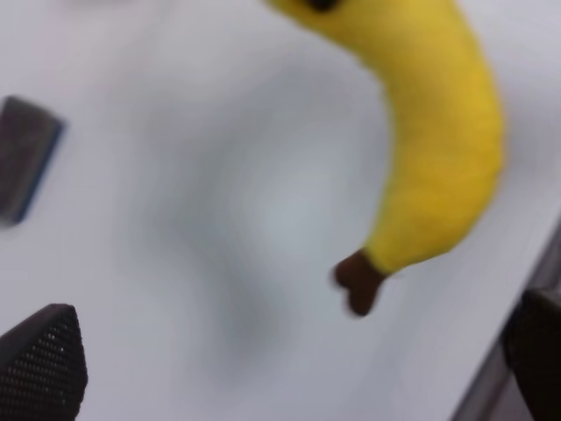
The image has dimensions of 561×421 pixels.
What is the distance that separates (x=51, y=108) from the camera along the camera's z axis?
0.500 m

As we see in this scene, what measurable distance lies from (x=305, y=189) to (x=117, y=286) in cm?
18.4

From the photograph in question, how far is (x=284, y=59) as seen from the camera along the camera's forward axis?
0.487 meters

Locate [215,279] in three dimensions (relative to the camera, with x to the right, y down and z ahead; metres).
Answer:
(-0.059, 0.058, 0.462)

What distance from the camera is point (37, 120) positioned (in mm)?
487

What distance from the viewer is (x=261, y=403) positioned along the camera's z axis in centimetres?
44.1

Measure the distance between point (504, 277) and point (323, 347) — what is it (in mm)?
159

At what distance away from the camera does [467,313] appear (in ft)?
1.439

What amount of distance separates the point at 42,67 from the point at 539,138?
1.481 ft

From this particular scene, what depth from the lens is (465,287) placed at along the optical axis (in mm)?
442

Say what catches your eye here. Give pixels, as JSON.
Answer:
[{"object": "banana", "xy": [438, 131]}]

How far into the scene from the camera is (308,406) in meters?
0.438

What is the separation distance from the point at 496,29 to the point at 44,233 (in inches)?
17.29

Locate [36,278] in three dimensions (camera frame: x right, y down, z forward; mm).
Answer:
(-218, 59, 477)

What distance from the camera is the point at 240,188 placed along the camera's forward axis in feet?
1.550
